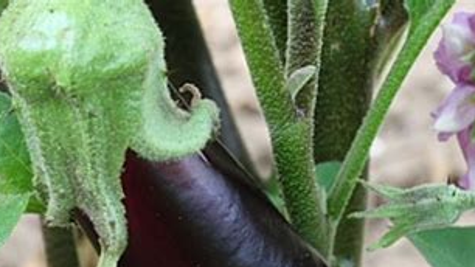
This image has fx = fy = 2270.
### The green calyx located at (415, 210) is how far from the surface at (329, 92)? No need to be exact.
3 in

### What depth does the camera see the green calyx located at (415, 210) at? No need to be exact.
24 in

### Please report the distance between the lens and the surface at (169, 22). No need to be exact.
27 in

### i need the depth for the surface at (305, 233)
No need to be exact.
24 in

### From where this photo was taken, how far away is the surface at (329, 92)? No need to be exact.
26 in

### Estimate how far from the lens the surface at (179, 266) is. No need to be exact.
23 in

